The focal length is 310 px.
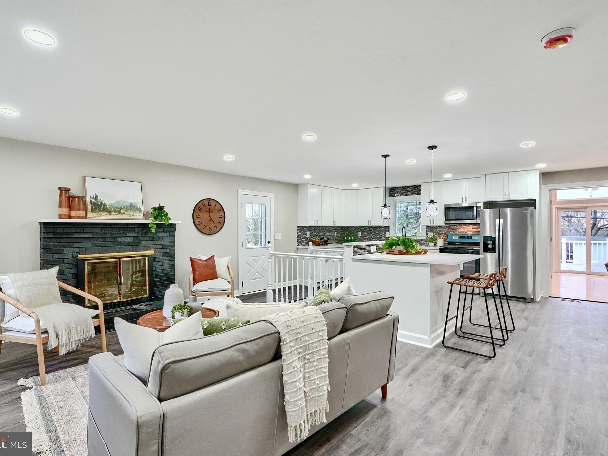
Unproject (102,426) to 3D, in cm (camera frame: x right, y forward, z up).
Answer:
(-91, 141, -90)

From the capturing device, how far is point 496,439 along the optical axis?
2.00 meters

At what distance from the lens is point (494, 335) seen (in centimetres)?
392

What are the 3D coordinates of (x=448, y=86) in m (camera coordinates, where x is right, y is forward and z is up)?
(1.07, 2.35, 1.05)

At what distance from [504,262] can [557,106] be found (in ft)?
12.9

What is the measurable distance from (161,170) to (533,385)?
5370 mm

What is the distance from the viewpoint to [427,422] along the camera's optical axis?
2.16 metres

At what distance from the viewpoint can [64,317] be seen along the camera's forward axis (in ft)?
9.44

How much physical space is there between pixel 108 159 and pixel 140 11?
356cm

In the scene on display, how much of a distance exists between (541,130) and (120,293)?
220 inches

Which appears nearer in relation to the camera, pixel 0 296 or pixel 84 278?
pixel 0 296

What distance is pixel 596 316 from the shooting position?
4.70 meters

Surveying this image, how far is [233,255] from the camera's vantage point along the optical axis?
611cm

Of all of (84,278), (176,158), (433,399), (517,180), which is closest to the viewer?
(433,399)

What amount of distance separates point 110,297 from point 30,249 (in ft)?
3.61

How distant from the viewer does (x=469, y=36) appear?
5.73 ft

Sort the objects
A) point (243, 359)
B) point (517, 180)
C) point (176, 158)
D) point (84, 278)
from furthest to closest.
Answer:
point (517, 180), point (176, 158), point (84, 278), point (243, 359)

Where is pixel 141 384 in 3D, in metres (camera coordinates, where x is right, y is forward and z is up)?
(-0.69, 1.32, -0.66)

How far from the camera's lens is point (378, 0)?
4.84 ft

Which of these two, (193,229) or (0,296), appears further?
(193,229)

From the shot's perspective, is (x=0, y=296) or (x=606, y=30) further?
(x=0, y=296)

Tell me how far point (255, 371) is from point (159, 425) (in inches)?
18.3

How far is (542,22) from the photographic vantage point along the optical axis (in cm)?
163
